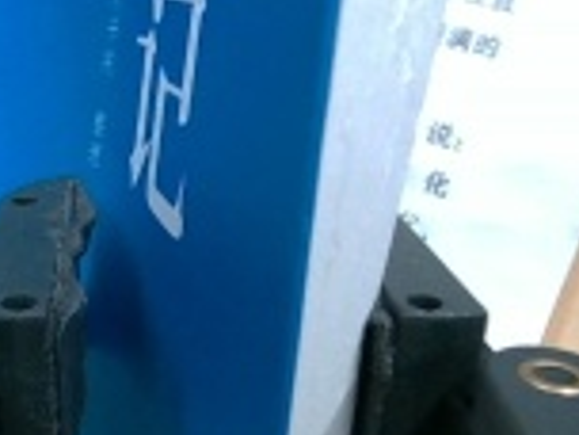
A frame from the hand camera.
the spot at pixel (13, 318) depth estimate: 7.5 cm
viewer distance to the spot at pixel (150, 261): 10.3 cm
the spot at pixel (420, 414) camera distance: 8.3 cm
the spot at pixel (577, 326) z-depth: 30.6 cm
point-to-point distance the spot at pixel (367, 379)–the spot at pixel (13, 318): 3.5 cm
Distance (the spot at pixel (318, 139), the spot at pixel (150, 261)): 3.6 cm
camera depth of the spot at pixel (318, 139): 7.6 cm
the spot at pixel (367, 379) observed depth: 8.3 cm
